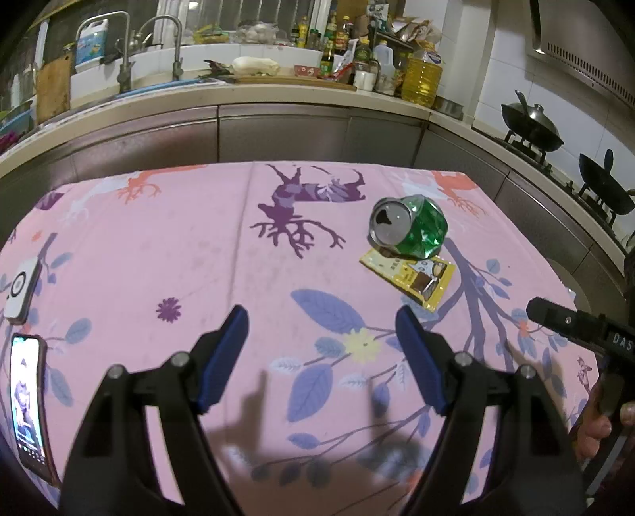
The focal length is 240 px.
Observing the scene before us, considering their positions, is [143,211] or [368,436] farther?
[143,211]

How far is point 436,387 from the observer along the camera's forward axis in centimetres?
6.5

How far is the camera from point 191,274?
8.60 inches

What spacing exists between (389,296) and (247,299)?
0.139m

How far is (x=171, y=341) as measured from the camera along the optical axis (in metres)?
0.167

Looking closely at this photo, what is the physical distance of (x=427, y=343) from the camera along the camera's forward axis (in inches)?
3.31

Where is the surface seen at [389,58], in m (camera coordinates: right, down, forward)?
(0.319, -0.892, 0.845)

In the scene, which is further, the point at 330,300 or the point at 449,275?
the point at 449,275

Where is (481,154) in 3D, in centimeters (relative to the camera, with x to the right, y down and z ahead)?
(54.5, -32.8, 65.5)

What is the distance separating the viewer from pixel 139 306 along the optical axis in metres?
0.179

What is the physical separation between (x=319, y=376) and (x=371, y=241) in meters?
0.176

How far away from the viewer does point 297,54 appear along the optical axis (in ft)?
2.755

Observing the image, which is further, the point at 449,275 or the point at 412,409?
the point at 449,275

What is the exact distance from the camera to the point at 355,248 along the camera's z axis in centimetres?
28.1

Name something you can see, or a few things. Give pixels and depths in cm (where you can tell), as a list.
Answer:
- smartphone [28,405]
- yellow snack wrapper [421,280]: 24.8 cm
- kitchen counter [278,97]: 50.1 cm
- pink patterned tablecloth [199,246]: 24.5 cm
- crushed green can [411,227]: 25.0 cm

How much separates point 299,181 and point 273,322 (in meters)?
0.253

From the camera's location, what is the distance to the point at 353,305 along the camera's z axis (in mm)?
225

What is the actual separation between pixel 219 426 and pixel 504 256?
0.445m
